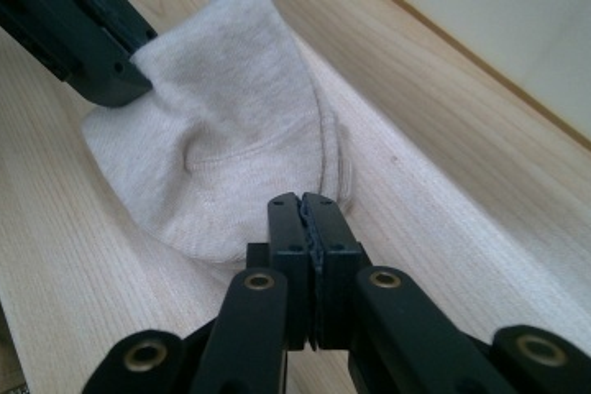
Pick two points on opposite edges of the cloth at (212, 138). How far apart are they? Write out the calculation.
True size ≈ 7.4 cm
Edge pixels: (115, 192), (315, 82)
Apparent size = √((315 − 115)² + (192 − 82)²) = 228 px
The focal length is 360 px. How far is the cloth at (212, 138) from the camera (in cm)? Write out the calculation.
Distance = focal length × true size ÷ apparent size = 360 × 7.4 ÷ 228 = 11.7 cm
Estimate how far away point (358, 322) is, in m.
0.064
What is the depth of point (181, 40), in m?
0.111
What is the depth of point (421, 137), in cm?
13.9
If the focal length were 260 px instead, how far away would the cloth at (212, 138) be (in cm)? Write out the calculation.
Distance = focal length × true size ÷ apparent size = 260 × 7.4 ÷ 228 = 8.4 cm
